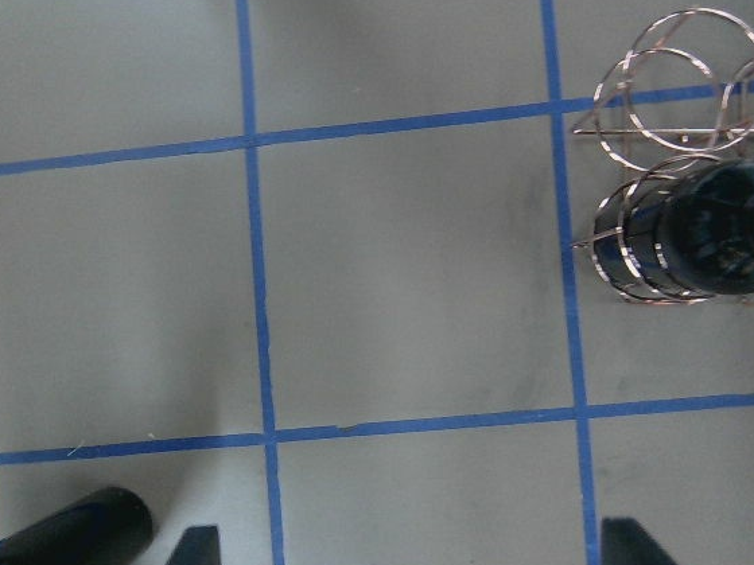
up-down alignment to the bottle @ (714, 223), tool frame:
8.5 centimeters up.
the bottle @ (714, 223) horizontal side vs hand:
Right.
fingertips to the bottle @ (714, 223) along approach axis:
15.5 centimeters.
